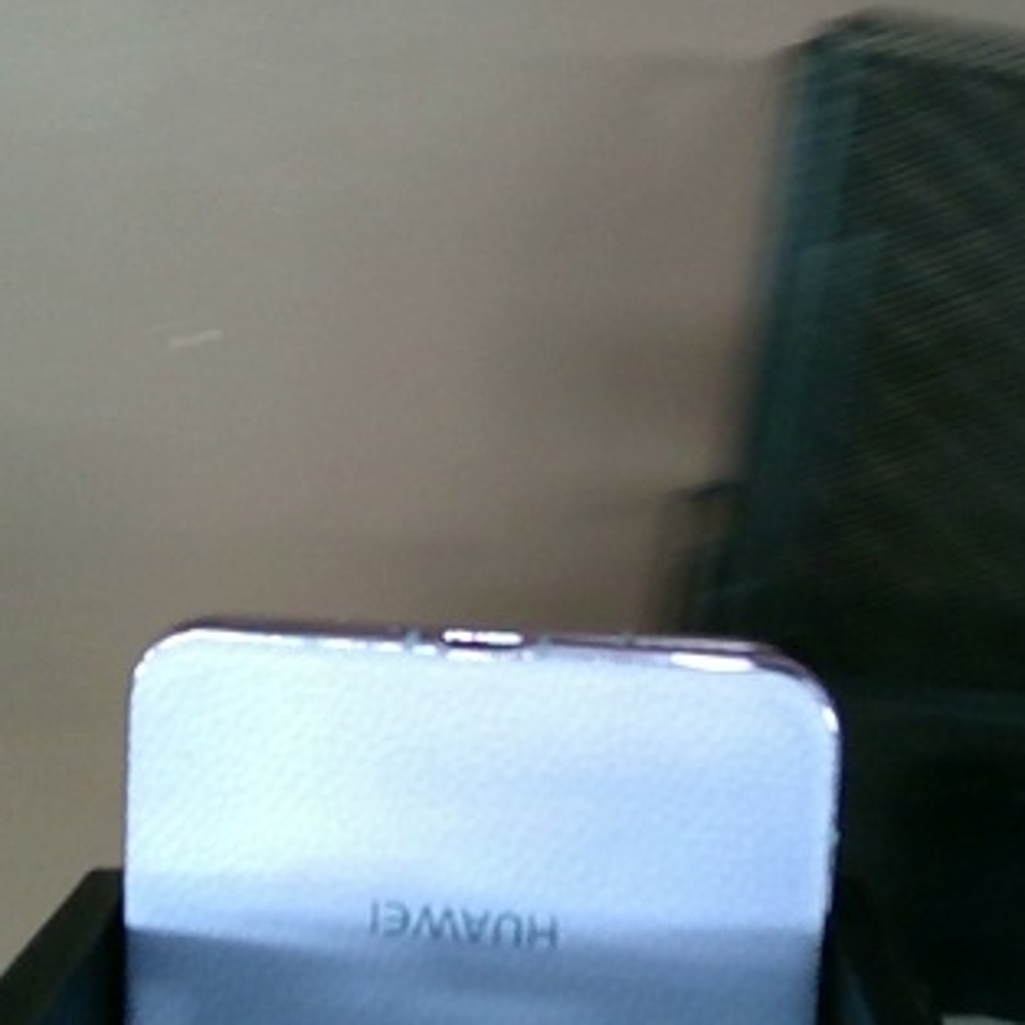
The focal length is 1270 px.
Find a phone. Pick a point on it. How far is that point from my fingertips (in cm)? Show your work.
Where the fingertips would meet: at (488, 918), depth ≈ 16.4 cm
Phone: at (479, 895), depth ≈ 13.2 cm
Ahead = object depth − fingertip depth = 13.2 − 16.4 = -3.2 cm
Right of the fingertips ≈ 0.1 cm
Down from the fingertips ≈ -1.4 cm
Straight-line distance = √(ahead² + right² + down²) = √((-3.2)² + 0.1² + (-1.4)²) = 3.5 cm
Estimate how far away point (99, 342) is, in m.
0.385
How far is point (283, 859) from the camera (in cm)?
13.4
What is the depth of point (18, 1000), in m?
0.121
